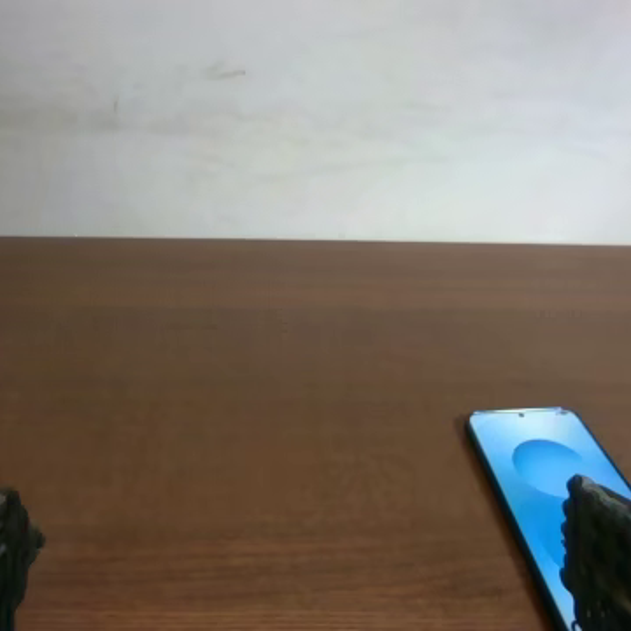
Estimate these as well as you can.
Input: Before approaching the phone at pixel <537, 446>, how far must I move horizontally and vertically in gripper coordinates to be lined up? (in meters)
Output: 0.143 m right; 0.150 m down
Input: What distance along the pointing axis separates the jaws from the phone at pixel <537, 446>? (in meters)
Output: about 0.205 m
